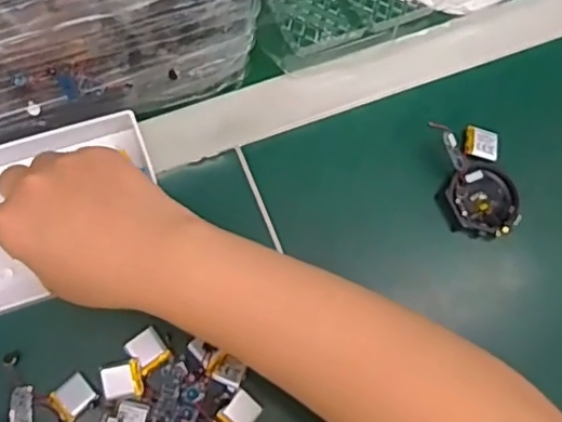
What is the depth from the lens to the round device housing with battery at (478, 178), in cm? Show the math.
Opposite edges: (471, 126), (485, 239)
Actual size across the view ≈ 7.8 cm
Size in the image = √((485 - 471)² + (239 - 126)²) = 114 px
Focal length ≈ 630 px
Depth = focal length · actual size / size in the image = 630 · 7.8 / 114 = 43.1 cm
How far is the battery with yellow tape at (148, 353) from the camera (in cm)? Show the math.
Opposite edges: (136, 334), (160, 366)
Actual size across the view ≈ 2.4 cm
Size in the image = √((160 - 136)² + (366 - 334)²) = 40 px
Depth = focal length · actual size / size in the image = 630 · 2.4 / 40 = 37.8 cm
